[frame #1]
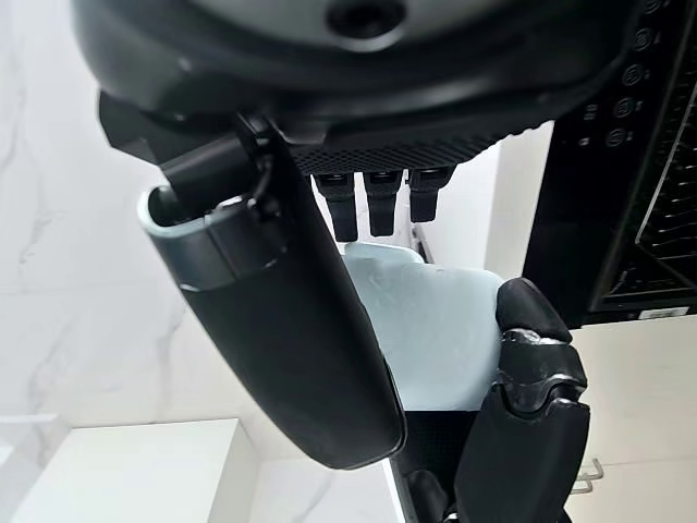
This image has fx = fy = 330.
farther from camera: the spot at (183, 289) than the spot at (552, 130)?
No.
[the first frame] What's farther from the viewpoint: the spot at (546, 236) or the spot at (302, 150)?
The spot at (546, 236).
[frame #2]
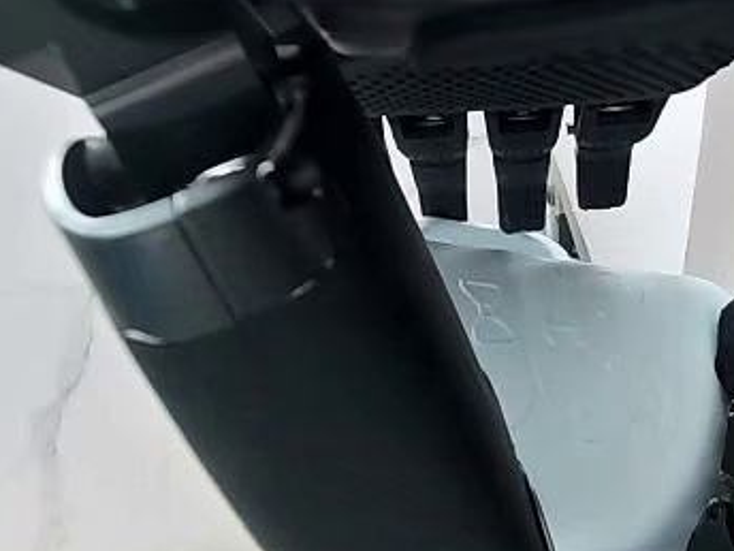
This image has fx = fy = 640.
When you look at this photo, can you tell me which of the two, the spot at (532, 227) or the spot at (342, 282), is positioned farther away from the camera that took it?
The spot at (532, 227).
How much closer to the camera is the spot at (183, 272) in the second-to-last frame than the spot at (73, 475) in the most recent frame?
85 cm.
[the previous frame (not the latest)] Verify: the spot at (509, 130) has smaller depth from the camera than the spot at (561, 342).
Yes.
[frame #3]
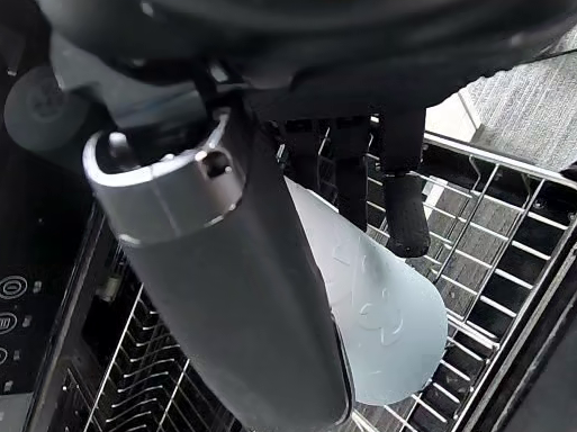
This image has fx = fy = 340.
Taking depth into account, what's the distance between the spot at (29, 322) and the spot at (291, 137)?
Approx. 21 cm.
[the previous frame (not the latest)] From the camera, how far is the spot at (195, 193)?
Approx. 6 cm.
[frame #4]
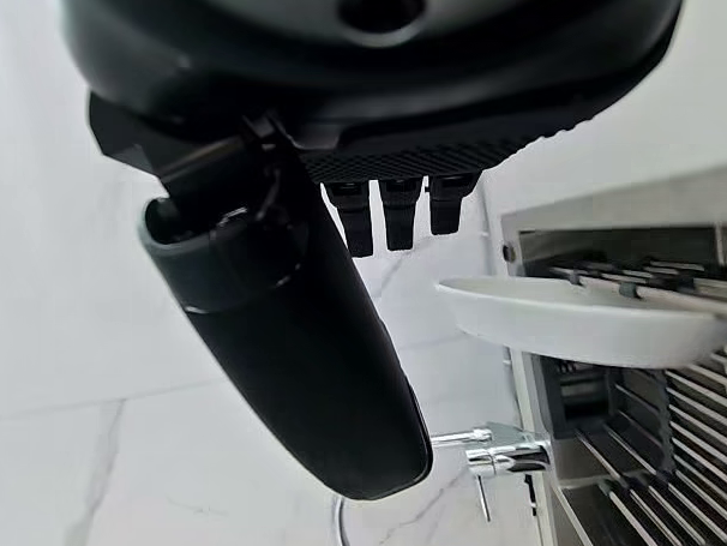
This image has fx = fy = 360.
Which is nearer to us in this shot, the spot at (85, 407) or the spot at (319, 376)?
The spot at (319, 376).
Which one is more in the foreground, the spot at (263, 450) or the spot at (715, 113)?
The spot at (715, 113).
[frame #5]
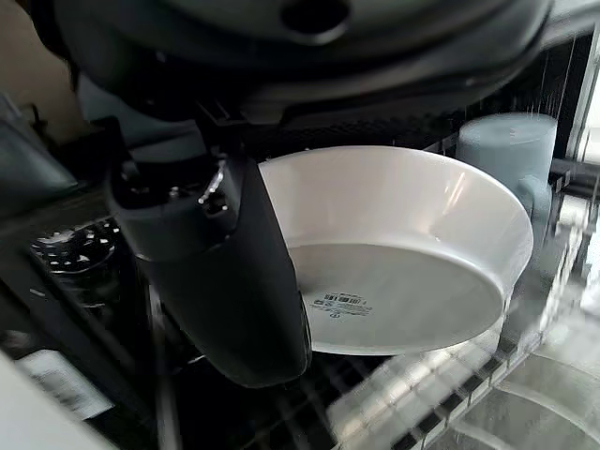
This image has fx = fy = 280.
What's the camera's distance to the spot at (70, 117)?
Approx. 11 cm.
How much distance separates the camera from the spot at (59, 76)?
Approx. 10 cm.
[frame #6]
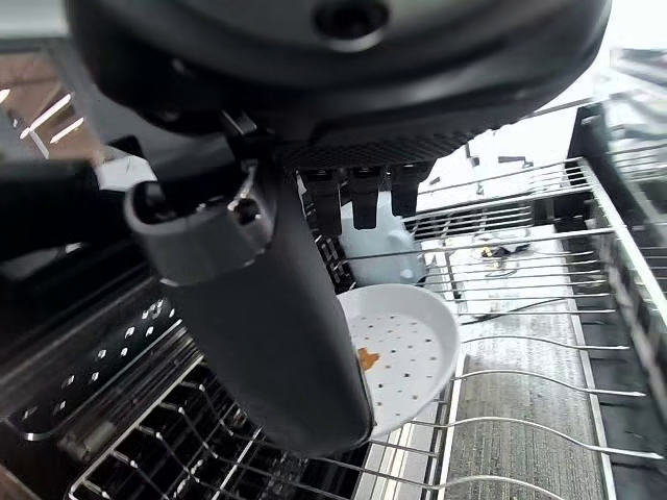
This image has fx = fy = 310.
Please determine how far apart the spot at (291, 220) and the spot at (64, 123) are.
Approx. 23 cm.
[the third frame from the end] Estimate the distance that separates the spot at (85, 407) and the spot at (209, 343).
Approx. 65 cm.
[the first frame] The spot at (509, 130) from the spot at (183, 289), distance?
Approx. 7 cm.
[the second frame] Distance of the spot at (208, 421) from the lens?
Approx. 7 cm.
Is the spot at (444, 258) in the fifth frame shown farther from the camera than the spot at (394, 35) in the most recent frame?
Yes.
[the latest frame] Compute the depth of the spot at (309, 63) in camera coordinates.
Approx. 4 cm.
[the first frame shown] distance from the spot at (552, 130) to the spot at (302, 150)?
Approx. 30 cm.
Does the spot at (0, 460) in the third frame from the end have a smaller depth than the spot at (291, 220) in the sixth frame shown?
No.
